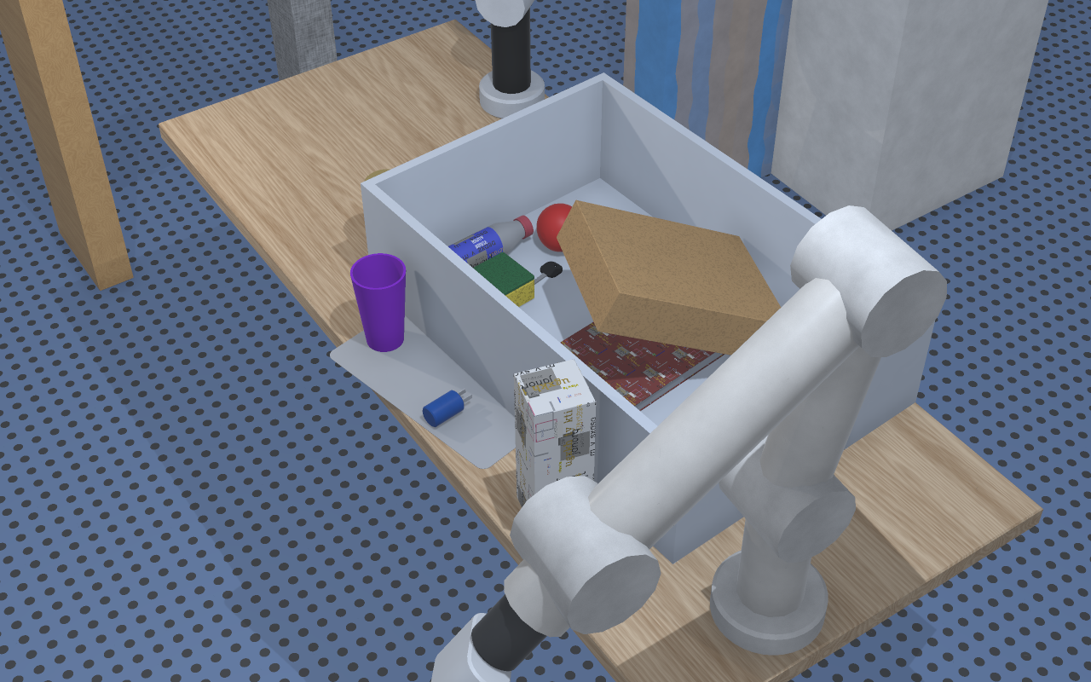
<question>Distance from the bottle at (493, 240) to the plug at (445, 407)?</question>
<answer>Somewhere around 0.30 m.</answer>
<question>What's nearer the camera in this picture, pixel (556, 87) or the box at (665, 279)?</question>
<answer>It's the box at (665, 279).</answer>
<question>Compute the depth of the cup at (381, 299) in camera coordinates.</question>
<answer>About 1.82 m.</answer>
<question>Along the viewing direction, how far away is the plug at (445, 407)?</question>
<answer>The plug at (445, 407) sits about 1.78 m away.</answer>
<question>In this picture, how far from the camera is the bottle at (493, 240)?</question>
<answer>It's 1.99 m away.</answer>
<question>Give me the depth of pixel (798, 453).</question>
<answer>Around 1.39 m.</answer>
